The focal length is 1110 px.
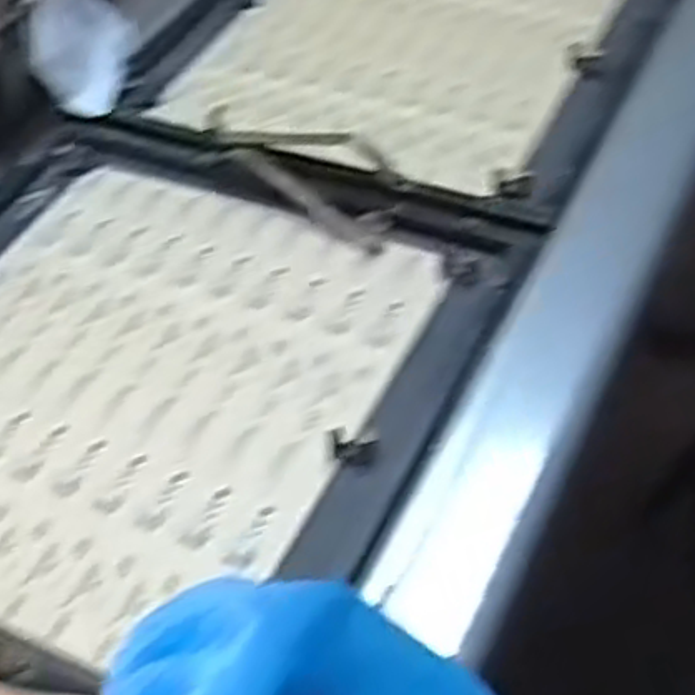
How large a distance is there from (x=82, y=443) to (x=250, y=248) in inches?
5.47

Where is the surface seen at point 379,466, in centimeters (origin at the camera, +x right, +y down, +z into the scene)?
(1.3, 4.8, 44.8)

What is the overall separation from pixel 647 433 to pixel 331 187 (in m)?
0.70

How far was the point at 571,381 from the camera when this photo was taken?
0.46 metres

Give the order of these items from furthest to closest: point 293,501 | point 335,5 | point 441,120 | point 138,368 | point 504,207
point 335,5
point 441,120
point 504,207
point 138,368
point 293,501

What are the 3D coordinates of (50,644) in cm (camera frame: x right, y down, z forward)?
(-10.8, 10.8, 39.0)

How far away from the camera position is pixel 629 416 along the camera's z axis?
1.18 meters

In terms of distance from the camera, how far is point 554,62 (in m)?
0.65

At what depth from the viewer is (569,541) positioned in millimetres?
1132

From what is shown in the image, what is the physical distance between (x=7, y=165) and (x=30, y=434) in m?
0.19

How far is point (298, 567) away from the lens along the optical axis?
1.353ft

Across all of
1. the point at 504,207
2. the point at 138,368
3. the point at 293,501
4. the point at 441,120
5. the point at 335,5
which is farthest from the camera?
the point at 335,5

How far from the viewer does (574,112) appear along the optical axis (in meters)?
0.62

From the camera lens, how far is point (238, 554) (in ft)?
1.38

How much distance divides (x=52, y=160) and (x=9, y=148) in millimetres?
31

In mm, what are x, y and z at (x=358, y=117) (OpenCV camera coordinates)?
(5, -125, 621)

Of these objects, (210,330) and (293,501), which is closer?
(293,501)

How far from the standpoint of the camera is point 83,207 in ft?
1.89

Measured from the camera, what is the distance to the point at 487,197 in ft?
1.85

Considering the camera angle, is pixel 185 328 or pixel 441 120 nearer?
pixel 185 328

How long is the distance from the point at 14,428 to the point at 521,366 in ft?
0.71
